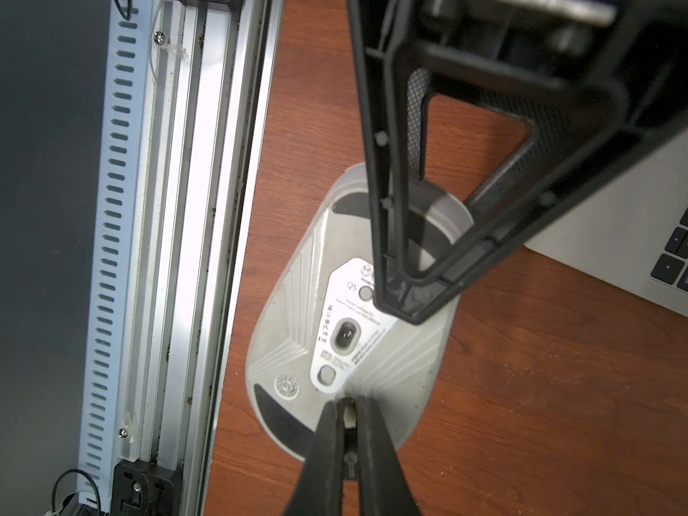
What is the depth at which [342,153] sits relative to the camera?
236mm

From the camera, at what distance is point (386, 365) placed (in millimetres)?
95

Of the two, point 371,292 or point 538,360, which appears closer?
point 371,292

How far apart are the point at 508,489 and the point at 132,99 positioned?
0.465 meters

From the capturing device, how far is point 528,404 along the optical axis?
243 mm

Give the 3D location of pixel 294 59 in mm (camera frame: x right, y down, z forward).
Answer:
(-39, -148, 231)

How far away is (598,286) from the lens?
0.715ft

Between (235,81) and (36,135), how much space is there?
8.13 inches

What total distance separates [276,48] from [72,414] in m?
0.410

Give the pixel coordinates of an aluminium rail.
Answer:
[176,224]

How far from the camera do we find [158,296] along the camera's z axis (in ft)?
0.940

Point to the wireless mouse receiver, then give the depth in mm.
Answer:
(348, 415), 93 mm

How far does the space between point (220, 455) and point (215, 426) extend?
0.032 metres

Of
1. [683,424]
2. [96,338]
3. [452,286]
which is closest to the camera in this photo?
[452,286]

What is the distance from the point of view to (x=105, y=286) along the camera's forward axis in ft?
0.960

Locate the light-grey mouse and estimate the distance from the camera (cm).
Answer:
(355, 321), 9.4 cm

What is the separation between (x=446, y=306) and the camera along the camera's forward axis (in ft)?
0.285

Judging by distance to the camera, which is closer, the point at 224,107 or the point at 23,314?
the point at 224,107

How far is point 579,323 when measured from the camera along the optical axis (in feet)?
0.737

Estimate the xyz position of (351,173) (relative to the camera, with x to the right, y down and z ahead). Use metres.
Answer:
(0.002, -0.025, 0.091)
